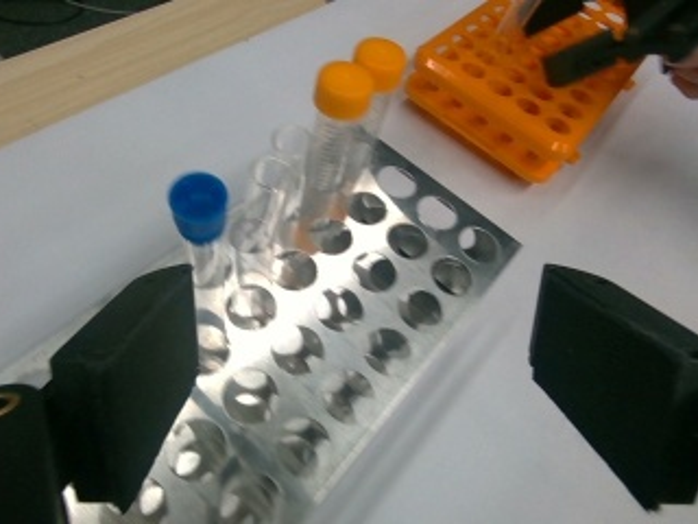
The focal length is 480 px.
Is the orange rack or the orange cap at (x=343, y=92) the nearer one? The orange cap.
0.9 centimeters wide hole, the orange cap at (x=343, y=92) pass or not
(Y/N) N.
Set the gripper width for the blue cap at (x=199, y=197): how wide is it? 1.5 centimeters.
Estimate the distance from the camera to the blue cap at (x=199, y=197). 13.2 centimeters.
